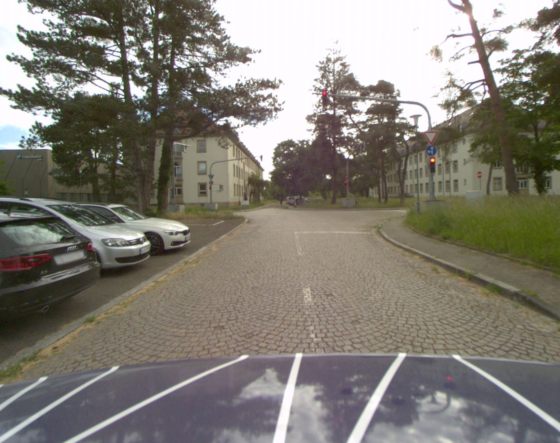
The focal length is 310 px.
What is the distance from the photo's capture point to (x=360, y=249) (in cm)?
989

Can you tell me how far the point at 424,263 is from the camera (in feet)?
23.9

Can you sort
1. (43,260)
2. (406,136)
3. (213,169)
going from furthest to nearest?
(213,169), (406,136), (43,260)

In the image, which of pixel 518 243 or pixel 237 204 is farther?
pixel 237 204

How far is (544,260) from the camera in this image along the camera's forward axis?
548cm

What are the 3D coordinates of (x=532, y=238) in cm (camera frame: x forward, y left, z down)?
(639, -557, 38)

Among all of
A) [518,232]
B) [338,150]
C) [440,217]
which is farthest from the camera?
[338,150]

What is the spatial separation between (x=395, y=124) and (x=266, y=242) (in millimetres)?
31650

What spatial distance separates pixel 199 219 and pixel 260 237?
1027 cm

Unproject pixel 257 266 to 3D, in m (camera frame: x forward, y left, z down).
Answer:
(7.69, 0.50, 1.08)

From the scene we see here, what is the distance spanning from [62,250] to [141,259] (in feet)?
8.82

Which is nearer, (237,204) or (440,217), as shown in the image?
(440,217)

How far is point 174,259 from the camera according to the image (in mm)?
9113

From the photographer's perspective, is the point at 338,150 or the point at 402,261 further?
the point at 338,150

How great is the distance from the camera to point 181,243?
30.2 ft

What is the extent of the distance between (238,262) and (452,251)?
5915 mm

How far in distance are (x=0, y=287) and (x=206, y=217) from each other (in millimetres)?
19343

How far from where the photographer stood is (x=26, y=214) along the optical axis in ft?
21.5

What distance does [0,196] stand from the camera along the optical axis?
37975mm

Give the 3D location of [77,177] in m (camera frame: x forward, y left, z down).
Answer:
(41.51, 26.14, -5.90)

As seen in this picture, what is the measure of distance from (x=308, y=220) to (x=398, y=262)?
13.2m

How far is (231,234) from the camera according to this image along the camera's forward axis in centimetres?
1491

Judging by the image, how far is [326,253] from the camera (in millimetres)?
9148
